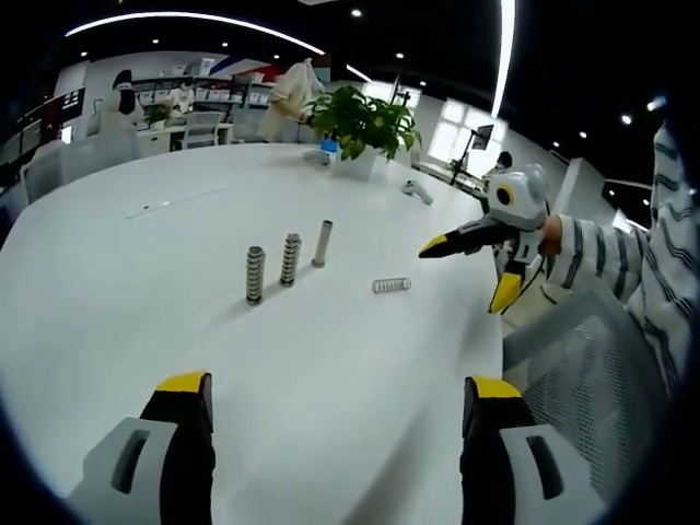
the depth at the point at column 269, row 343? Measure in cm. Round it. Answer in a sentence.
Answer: From the viewpoint of this photo, the point at column 269, row 343 is 18 cm away.
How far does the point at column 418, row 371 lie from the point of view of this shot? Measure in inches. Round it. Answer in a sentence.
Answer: The point at column 418, row 371 sits 8 in from the camera.
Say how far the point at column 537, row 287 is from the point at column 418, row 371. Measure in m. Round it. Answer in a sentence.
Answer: The actual distance between the point at column 537, row 287 and the point at column 418, row 371 is close to 3.93 m.
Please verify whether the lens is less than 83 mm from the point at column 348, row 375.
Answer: no
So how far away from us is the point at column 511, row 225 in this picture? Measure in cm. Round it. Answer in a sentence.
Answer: In this image, the depth of the point at column 511, row 225 is roughly 24 cm.
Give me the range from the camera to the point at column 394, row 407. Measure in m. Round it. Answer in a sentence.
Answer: The camera sees the point at column 394, row 407 at a depth of 0.16 m.
